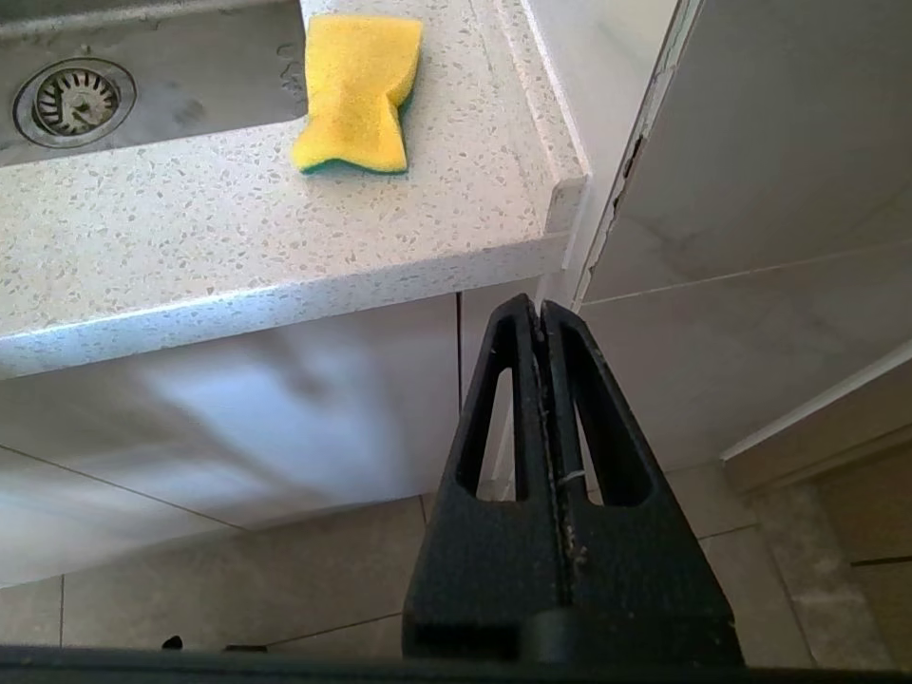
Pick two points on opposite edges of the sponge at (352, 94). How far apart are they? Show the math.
Real size: about 5.5 cm
Edges: (306, 89), (407, 101)
Size in pixels = sqrt((407 - 306)^2 + (101 - 89)^2) = 102 px
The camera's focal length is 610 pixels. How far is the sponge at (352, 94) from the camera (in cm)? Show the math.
Depth = focal length * real size / size in pixels = 610 * 5.5 / 102 = 32.9 cm
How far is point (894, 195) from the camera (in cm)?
33.5
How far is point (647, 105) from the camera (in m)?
0.226
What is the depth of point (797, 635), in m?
1.069
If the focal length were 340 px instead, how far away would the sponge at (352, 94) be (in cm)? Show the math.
Depth = focal length * real size / size in pixels = 340 * 5.5 / 102 = 18.3 cm
